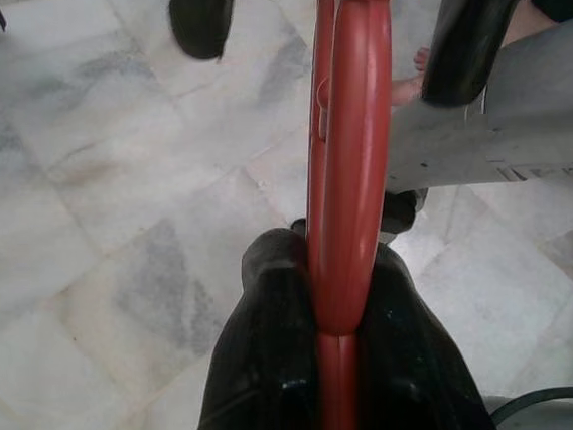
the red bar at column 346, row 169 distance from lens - 6 centimetres
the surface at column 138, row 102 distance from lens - 85 centimetres
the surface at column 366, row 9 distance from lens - 6 centimetres
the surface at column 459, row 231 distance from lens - 94 centimetres
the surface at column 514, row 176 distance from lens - 27 centimetres
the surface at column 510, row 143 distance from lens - 25 centimetres
